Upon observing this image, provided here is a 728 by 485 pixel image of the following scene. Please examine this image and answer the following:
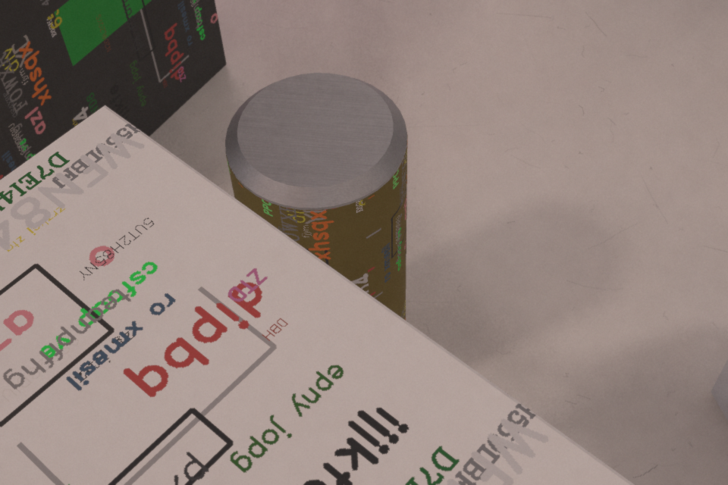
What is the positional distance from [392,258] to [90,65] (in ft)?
0.574

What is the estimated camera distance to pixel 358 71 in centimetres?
49.3

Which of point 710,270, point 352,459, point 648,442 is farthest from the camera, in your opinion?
point 710,270

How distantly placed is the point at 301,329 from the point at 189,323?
0.017 meters

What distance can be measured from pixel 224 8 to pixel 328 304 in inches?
15.77

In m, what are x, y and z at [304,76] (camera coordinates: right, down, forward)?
(-0.018, -0.050, 0.301)

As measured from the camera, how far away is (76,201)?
6.51 inches

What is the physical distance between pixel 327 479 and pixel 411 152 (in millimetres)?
335

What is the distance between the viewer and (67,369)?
146 millimetres

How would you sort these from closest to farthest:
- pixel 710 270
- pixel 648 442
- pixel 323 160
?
pixel 323 160 < pixel 648 442 < pixel 710 270

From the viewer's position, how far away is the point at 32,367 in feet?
0.481

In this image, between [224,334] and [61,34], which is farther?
[61,34]

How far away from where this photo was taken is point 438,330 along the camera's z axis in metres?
0.403

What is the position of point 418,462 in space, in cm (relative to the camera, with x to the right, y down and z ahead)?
(0.7, 3.0, 13.6)

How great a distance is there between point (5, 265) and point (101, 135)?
0.097ft

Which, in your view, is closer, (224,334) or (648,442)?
(224,334)

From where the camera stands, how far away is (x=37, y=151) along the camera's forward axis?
40.9cm

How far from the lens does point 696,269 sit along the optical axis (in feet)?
1.369

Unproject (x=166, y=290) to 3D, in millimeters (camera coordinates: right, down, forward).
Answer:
(-30, 7, 154)

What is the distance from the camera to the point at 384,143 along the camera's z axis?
284 mm

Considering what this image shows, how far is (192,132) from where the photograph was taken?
0.472m

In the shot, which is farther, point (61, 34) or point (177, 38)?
point (177, 38)

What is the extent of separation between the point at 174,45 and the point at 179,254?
316 millimetres
